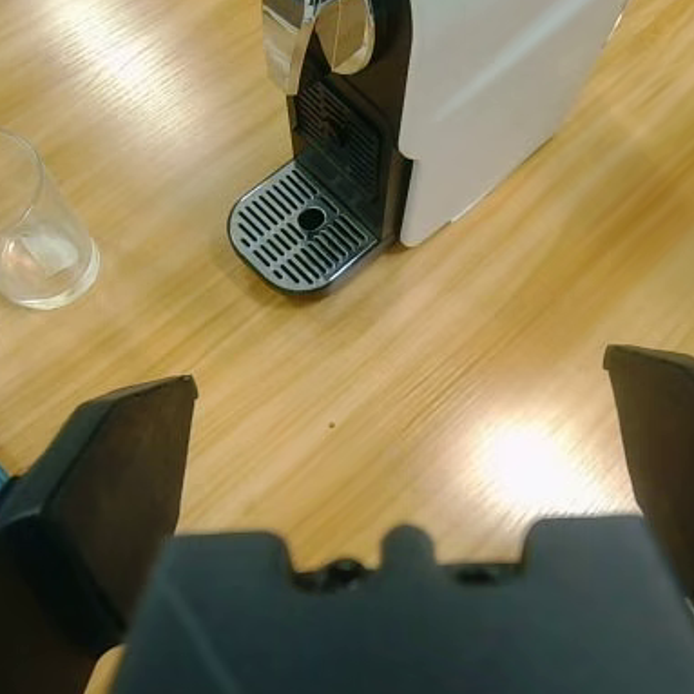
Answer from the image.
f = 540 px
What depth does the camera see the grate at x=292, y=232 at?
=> about 35.7 cm
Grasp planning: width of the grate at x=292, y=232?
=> about 8.1 cm
